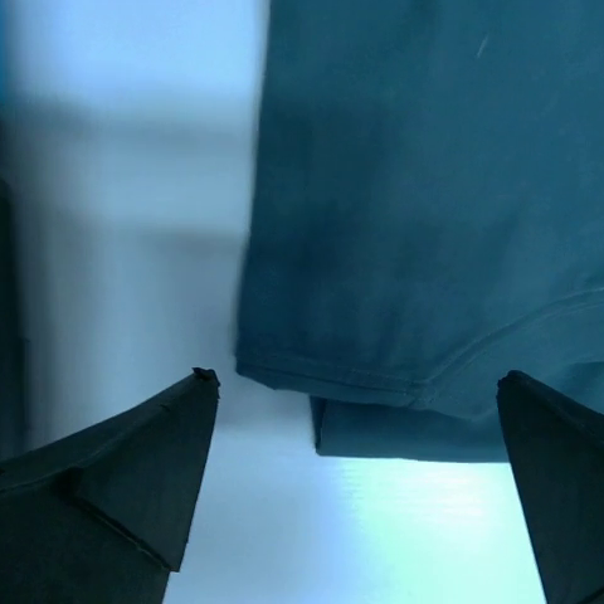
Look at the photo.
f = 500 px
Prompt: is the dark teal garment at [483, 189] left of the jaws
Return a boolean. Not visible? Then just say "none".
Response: False.

